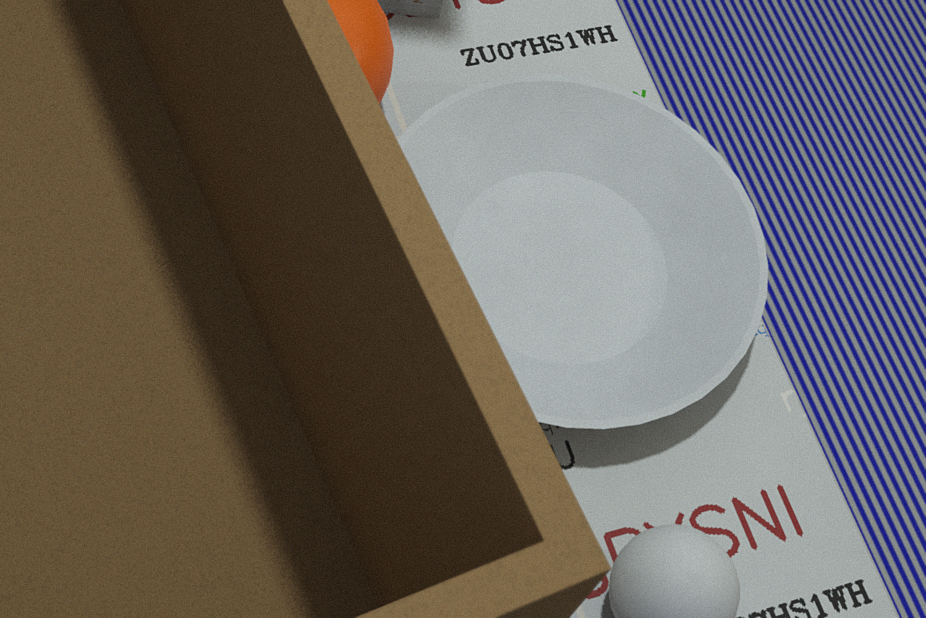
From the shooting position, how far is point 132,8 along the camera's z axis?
0.494m

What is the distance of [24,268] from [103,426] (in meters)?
0.063

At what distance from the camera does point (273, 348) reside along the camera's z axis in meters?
0.450

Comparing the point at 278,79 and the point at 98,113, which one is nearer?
the point at 278,79

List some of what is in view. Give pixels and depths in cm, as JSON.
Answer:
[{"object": "plate", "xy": [595, 243], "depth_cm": 49.7}]

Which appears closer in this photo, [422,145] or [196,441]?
[196,441]

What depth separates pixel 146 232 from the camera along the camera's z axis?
47.1cm

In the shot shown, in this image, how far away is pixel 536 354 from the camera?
47.3 cm

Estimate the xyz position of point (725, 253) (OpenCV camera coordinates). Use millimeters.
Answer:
(93, -20, 491)

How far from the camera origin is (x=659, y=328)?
1.587 feet

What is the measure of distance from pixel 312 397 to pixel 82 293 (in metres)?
0.095

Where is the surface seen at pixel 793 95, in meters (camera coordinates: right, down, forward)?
(0.426, -0.274, 1.782)

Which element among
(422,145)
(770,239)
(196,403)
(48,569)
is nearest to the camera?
(48,569)

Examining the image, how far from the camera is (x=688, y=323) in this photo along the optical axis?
1.579ft

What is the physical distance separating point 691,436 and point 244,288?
160mm

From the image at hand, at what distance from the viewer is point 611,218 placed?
504 millimetres

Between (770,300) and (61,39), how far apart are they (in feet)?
4.068

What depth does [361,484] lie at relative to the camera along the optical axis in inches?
15.51
